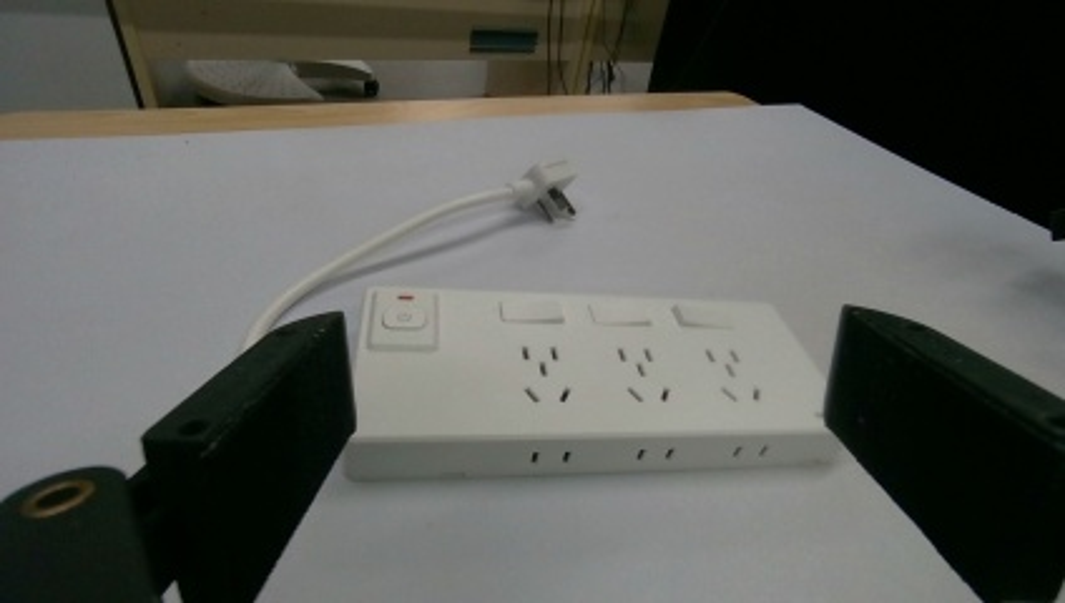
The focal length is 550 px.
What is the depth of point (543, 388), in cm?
22.3
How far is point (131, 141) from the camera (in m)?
0.365
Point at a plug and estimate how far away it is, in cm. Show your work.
Location: (548, 177)
Endpoints: (545, 164), (545, 212)
Size in pixels = 212 - 164 = 48 px
Physical size: about 3.3 cm
Depth = focal length * physical size / size in pixels = 550 * 3.3 / 48 = 37.8 cm
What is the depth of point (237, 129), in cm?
43.8
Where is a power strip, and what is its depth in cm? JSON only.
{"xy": [518, 383], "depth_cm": 22.2}
